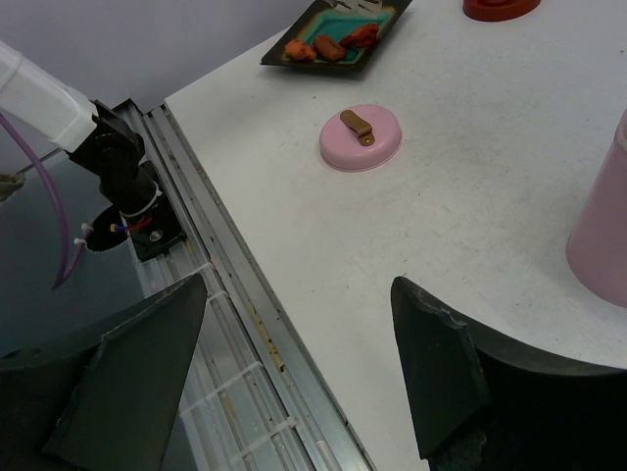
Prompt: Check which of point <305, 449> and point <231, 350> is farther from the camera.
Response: point <231, 350>

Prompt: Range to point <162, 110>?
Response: Its depth is about 29.5 inches.

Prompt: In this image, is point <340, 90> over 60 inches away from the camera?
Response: no

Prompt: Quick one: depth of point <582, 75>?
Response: The camera is 18.8 inches from point <582, 75>.

